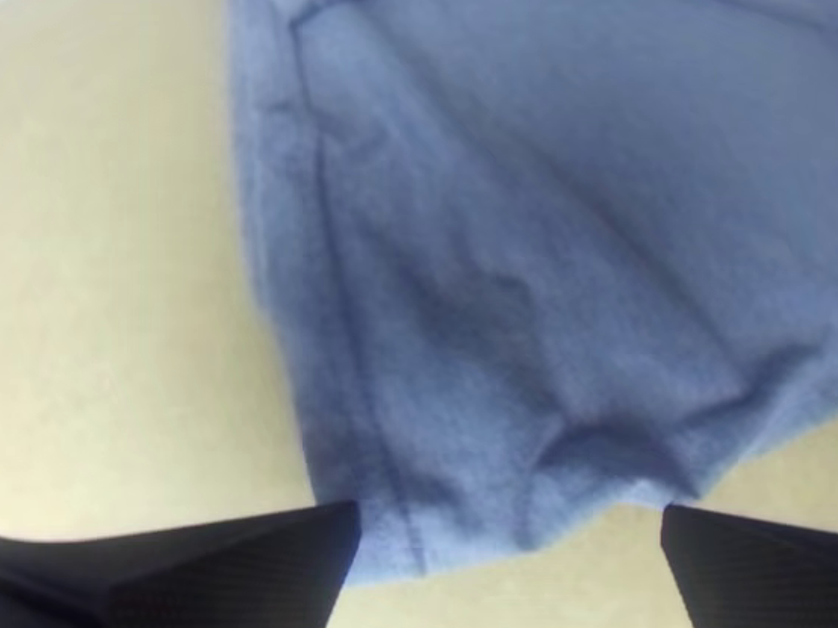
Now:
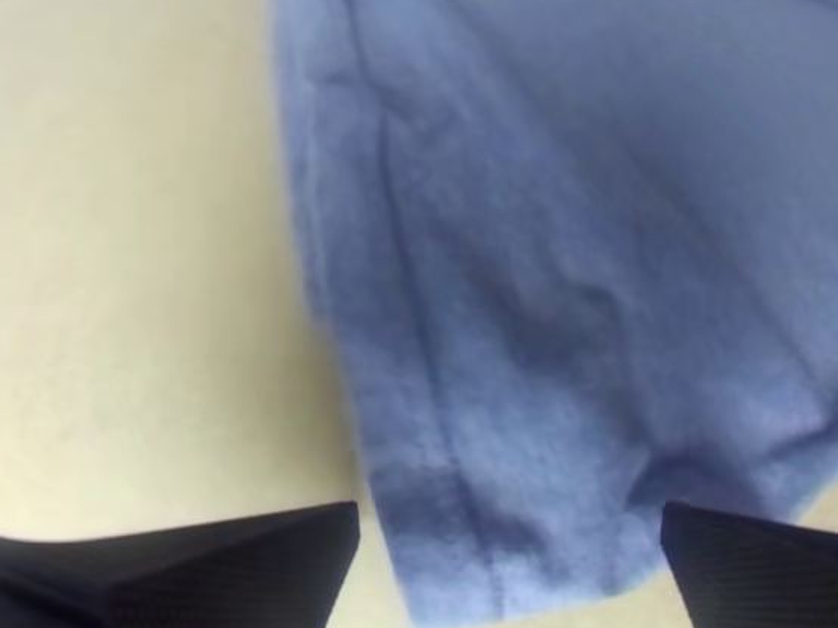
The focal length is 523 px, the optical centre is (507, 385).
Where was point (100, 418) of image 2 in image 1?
[75, 402]
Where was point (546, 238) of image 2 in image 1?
[463, 234]
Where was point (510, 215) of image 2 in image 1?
[430, 216]
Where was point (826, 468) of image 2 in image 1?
[745, 434]
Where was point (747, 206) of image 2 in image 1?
[660, 199]
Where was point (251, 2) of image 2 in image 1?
[211, 39]
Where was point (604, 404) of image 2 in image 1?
[515, 377]
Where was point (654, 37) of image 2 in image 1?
[573, 52]
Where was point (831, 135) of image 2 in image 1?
[752, 131]
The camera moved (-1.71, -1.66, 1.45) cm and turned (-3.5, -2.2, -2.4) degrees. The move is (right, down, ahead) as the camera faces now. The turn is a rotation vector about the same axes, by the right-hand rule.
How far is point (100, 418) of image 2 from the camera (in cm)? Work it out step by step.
Same point in image 1: (75, 402)
Lens distortion: too large to triangulate
Depth by eye ≈ 11.2 cm
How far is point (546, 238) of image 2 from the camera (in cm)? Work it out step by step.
Same point in image 1: (463, 234)
Lens distortion: small
Without the rotation = (463, 234) rotated by (3.5, 2.2, 2.4) degrees = (490, 198)
Disparity in x = 490 - 546 = -56 px
Pixels from centre = 490 - 507 = -17 px
Depth = (focal length × move right - pixels from centre × move ahead) / disparity = (523 × (-1.71) - (-17) × 1.45) / (-56) = (-894.33 - (-24.65)) / (-56) = -869.68 / (-56) = 15.5 cm
